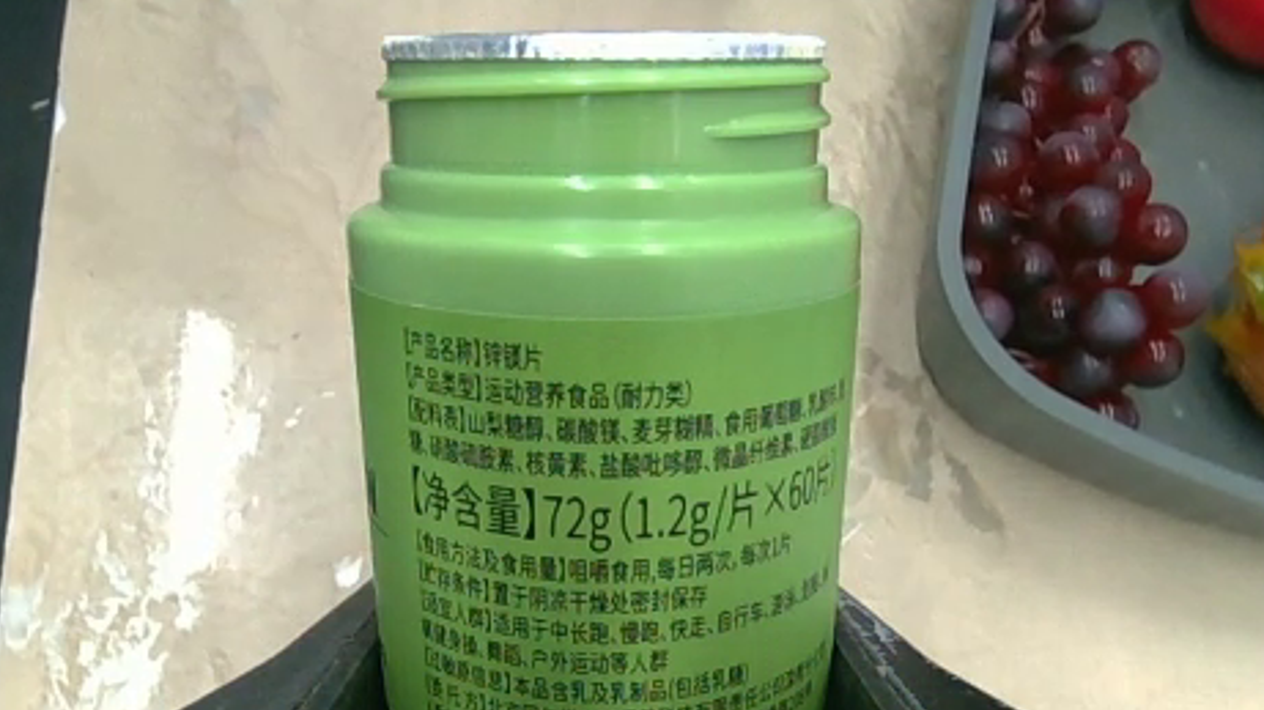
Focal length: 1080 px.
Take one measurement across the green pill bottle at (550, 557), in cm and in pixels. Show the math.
True span ≈ 4.6 cm
Opposite edges: (371, 557), (837, 557)
Apparent span = 837 − 371 = 466 px
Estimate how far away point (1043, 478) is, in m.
0.398
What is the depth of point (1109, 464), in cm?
35.8
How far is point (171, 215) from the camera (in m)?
0.384
